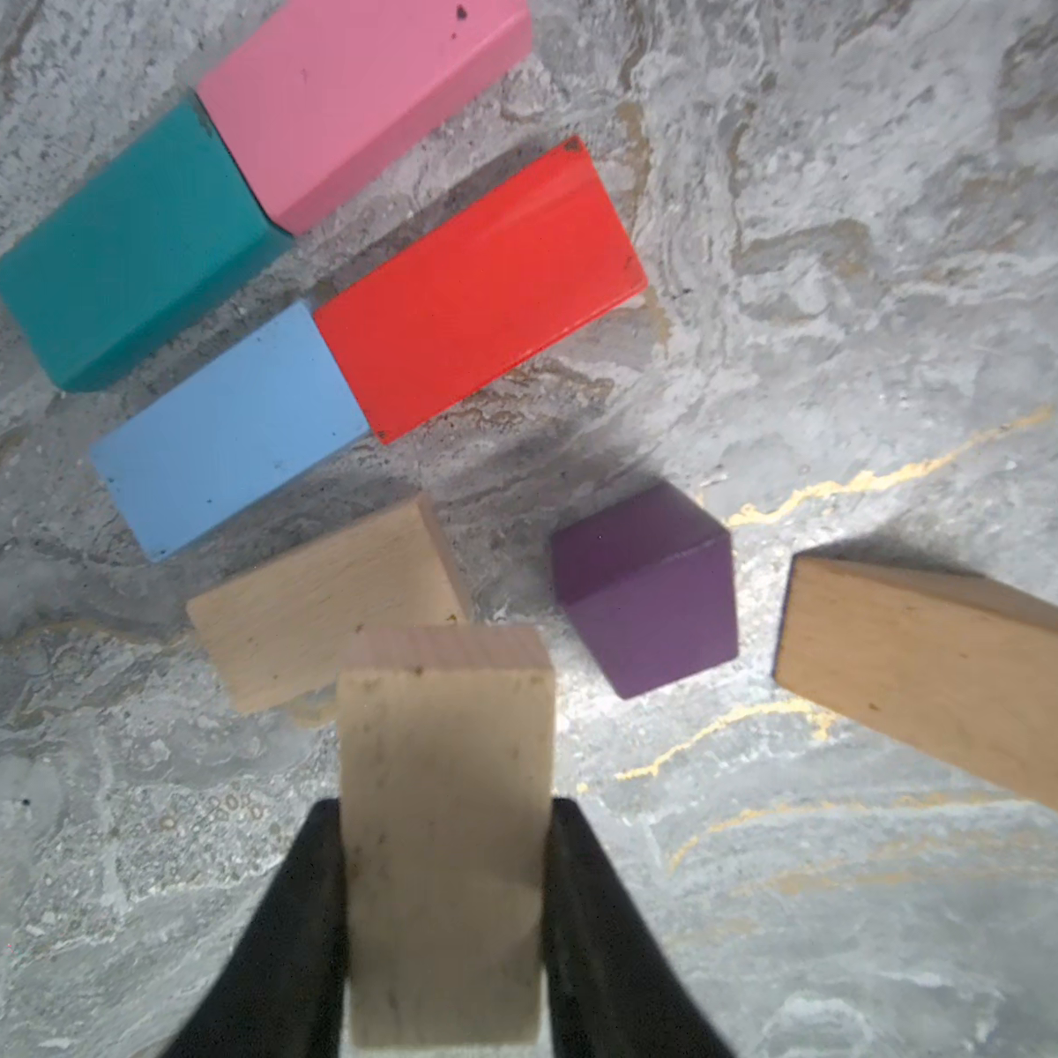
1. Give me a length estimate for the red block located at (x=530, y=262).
I make the red block located at (x=530, y=262) about 59 mm.
